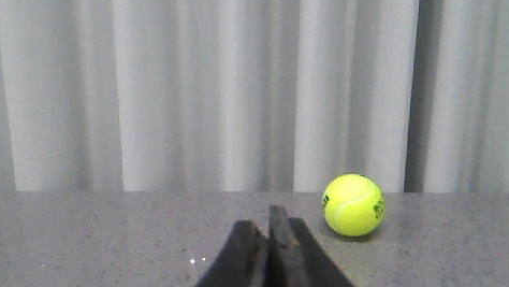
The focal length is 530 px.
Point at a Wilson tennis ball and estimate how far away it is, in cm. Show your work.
Location: (352, 200)
Edges: (322, 205), (384, 205)
Span in pixels = 384 - 322 = 62 px
Physical span ~ 6.6 cm
Depth = focal length * physical span / span in pixels = 530 * 6.6 / 62 = 56.4 cm
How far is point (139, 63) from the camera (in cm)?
65.7
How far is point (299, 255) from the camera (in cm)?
10.0
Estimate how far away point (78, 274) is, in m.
0.511
